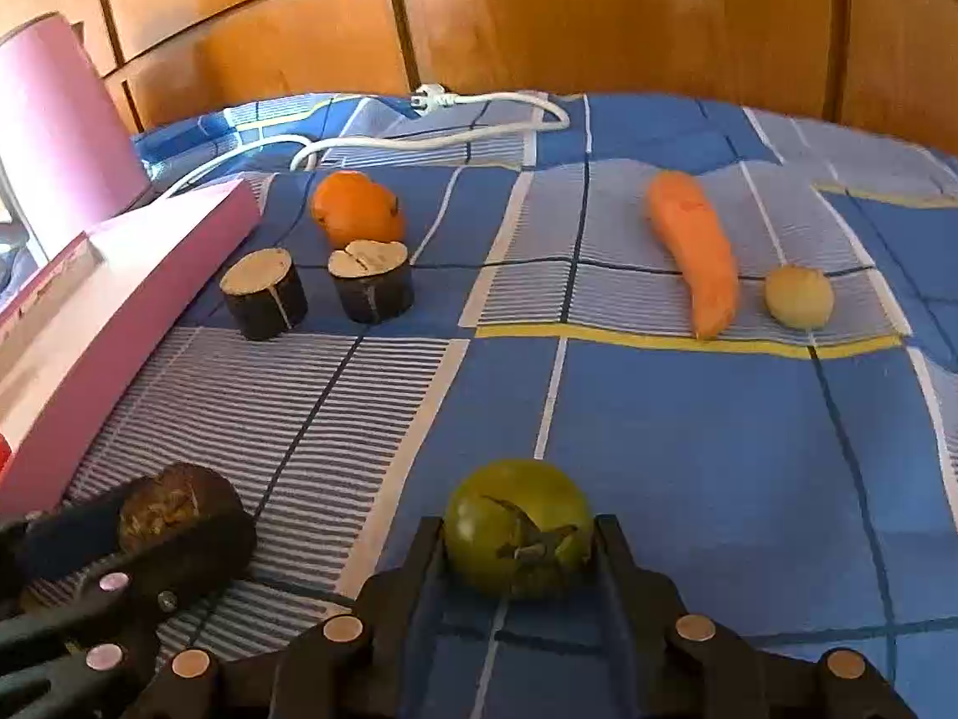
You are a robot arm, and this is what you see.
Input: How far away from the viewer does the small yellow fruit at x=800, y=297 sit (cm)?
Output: 16.6 centimetres
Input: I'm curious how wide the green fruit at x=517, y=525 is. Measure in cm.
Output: 3.2 centimetres
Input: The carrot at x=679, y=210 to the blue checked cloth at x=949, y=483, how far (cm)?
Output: 15.1 centimetres
